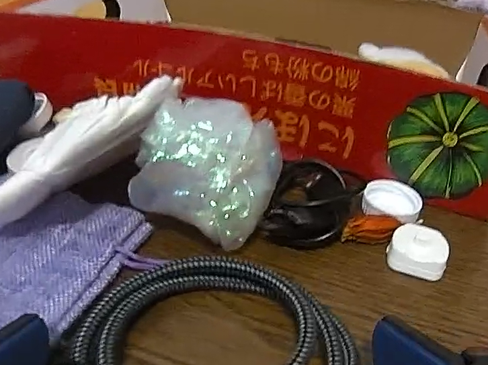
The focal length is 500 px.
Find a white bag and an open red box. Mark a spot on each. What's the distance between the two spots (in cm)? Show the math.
White bag: pixel (84, 141), depth ≈ 18.1 cm
Open red box: pixel (259, 80), depth ≈ 24.2 cm
Gap in the image plane ≈ 8.0 cm
Depth gap = 24.2 - 18.1 = 6.1 cm
Total distance = √(gap in the image plane² + depth gap²) = √(8.0² + 6.1²) = 10.1 cm
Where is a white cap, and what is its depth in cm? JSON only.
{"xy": [391, 201], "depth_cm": 22.6}
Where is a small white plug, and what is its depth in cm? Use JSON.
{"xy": [417, 251], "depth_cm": 19.9}
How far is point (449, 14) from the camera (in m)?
0.374
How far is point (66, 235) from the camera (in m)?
0.201
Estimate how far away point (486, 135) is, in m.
0.209
